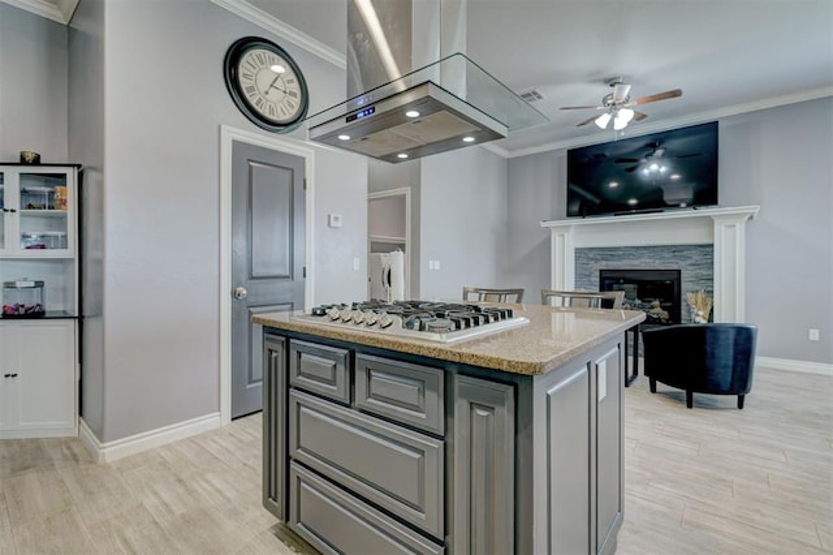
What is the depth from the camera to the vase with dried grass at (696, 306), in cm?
452.3
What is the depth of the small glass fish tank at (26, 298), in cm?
269.1
